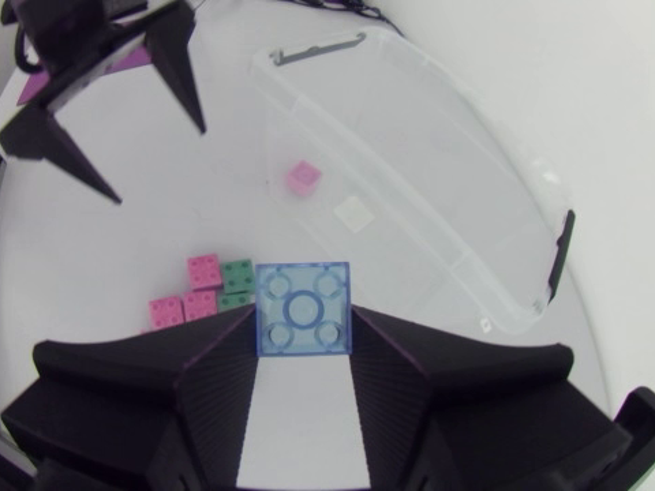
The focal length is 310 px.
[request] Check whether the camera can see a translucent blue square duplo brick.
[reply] yes
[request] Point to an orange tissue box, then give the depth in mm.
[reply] not visible
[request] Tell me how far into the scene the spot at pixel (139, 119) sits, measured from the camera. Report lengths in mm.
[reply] 361 mm
